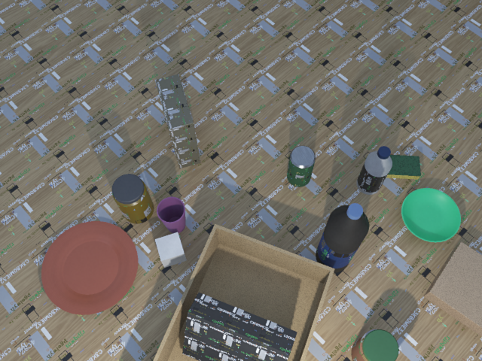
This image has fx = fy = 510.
ok so the sponge at column 404, row 167 and the jar at column 376, row 347, which one is further away from the camera in this shot Answer: the sponge
What is the depth value of the plate at column 89, row 268? Answer: around 1.31 m
quick q: the bottle at column 374, row 171 under 2 m from the cam? Answer: yes
